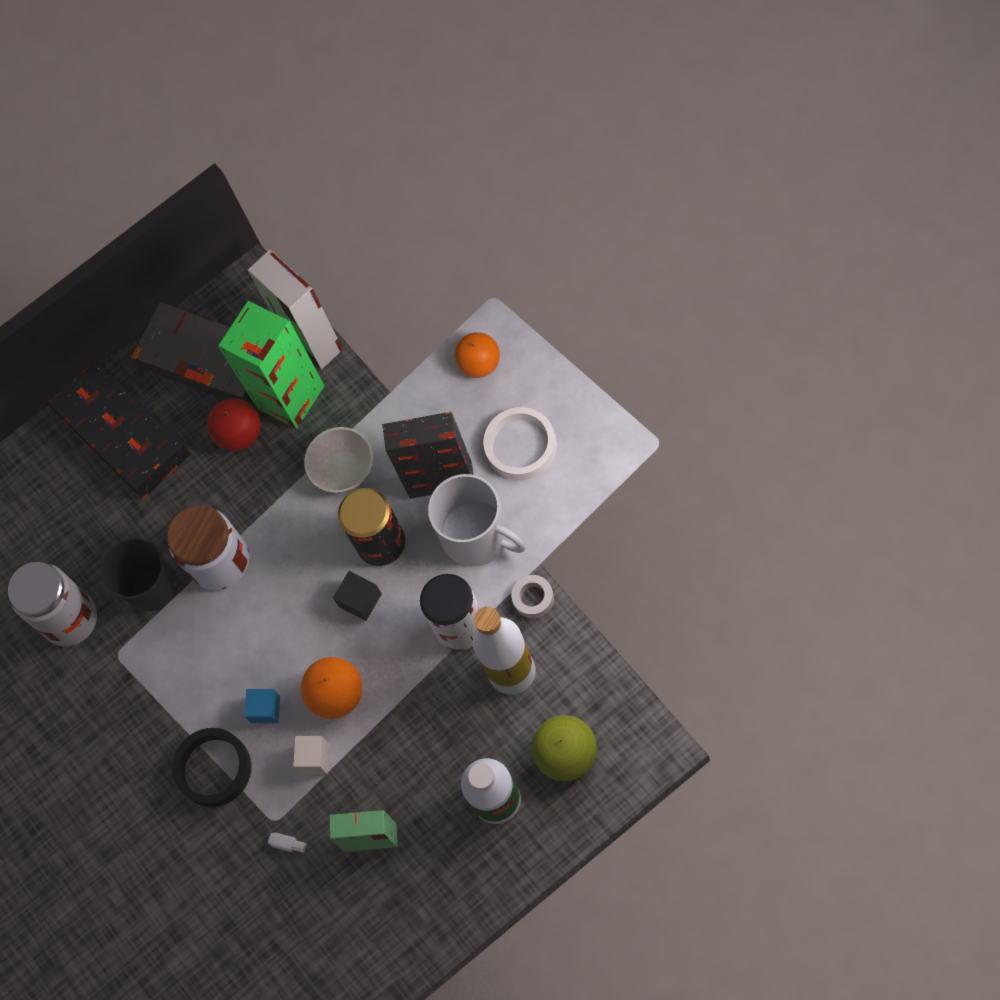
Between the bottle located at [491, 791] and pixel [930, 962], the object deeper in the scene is pixel [930, 962].
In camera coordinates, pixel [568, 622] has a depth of 2.6 m.
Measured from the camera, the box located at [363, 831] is 2.5 m away.
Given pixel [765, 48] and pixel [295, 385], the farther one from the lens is pixel [765, 48].
